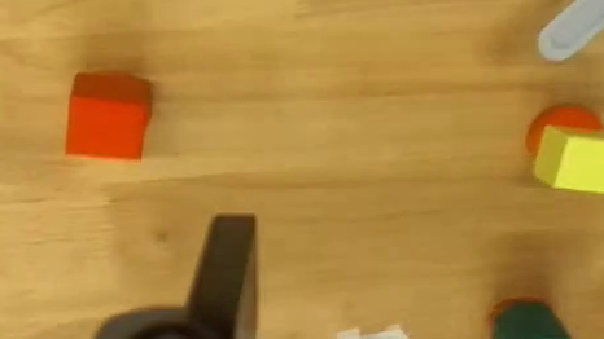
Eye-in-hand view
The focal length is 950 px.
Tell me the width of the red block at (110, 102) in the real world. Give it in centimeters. Probably around 3.4cm.
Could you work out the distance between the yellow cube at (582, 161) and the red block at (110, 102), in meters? Roughly 0.222m.
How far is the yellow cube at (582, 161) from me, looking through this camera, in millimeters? Roughly 457mm from the viewpoint.
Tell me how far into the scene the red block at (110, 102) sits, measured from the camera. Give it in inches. It's 16.0in away.
